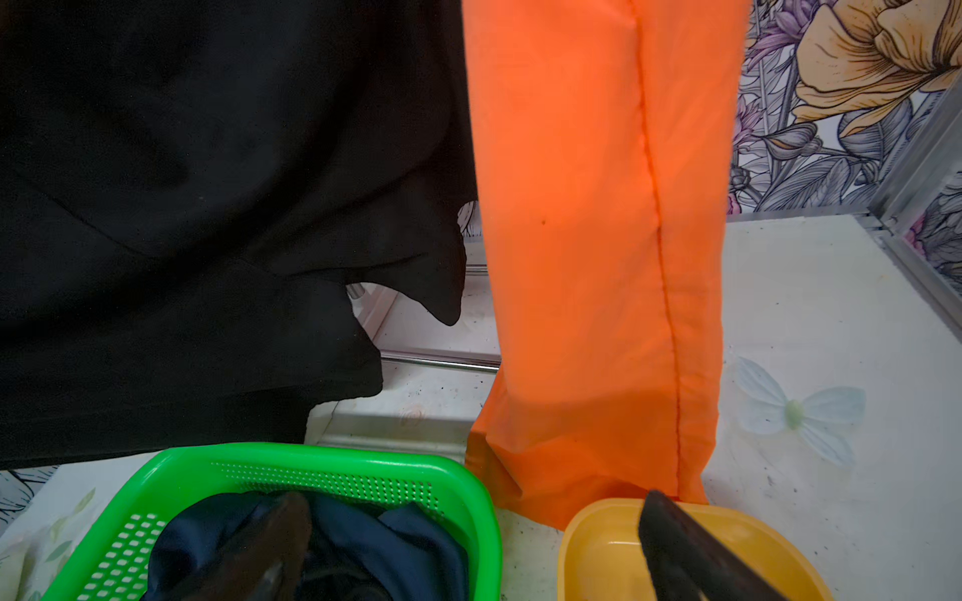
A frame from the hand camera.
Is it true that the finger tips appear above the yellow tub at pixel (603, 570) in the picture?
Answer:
Yes.
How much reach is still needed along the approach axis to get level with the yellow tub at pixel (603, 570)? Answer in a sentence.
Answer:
Depth-wise, along the approach, the yellow tub lies in front of the fingers by 0.100 metres.
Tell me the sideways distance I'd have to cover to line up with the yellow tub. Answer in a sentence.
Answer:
Centering the tool tip on the yellow tub calls for a sideways translation of 0.107 metres right.
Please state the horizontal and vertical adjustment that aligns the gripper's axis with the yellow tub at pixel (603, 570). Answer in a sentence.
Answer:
The sideways and vertical offset from the gripper's axis to the yellow tub at pixel (603, 570) is 0.107 metres right and 0.214 metres down.
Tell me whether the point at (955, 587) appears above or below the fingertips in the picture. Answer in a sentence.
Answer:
In the picture, the point at (955, 587) is below the fingertips.
